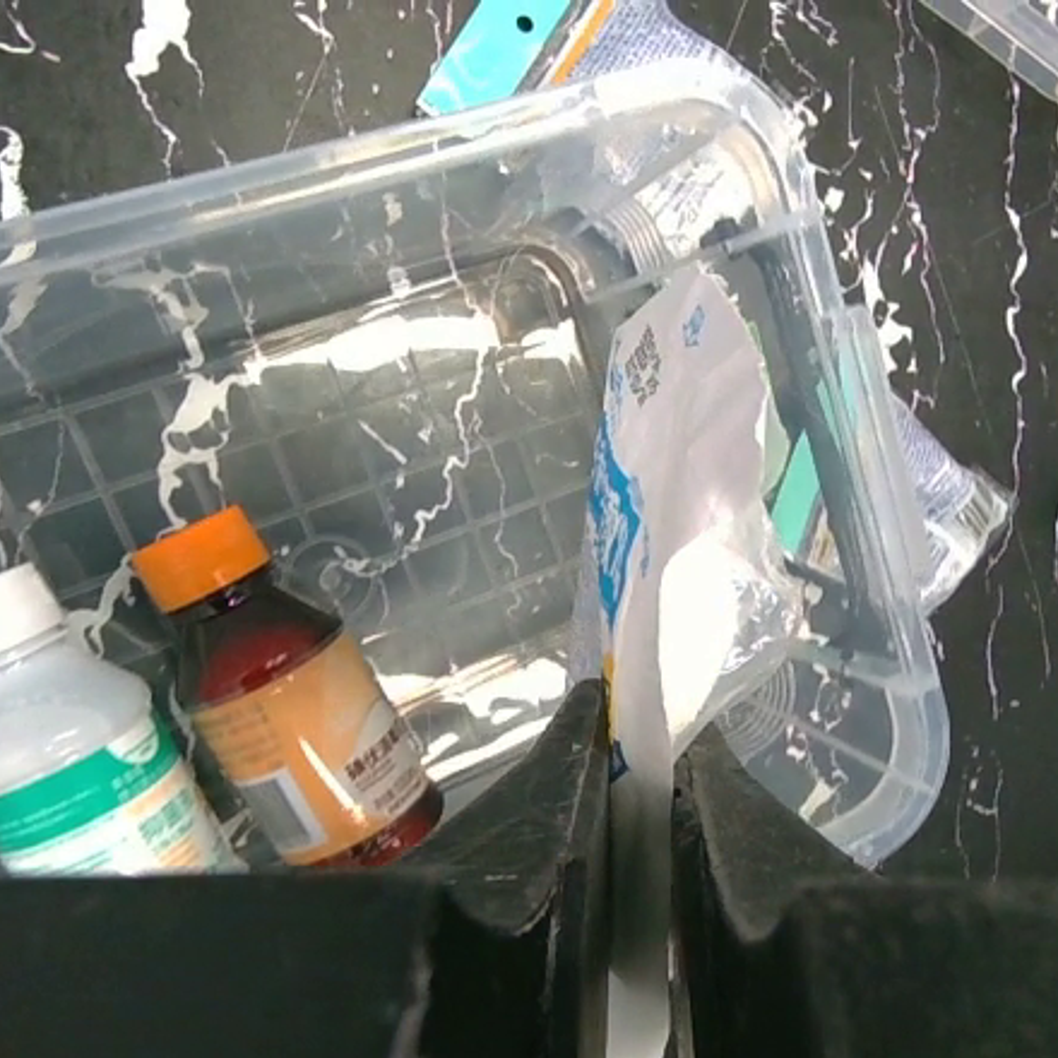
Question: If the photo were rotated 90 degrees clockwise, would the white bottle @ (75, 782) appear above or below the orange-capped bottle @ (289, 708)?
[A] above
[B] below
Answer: [A] above

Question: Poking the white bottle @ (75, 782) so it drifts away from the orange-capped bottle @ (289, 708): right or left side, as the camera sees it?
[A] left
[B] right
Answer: [B] right

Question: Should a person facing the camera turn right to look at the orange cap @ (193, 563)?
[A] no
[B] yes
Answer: [B] yes

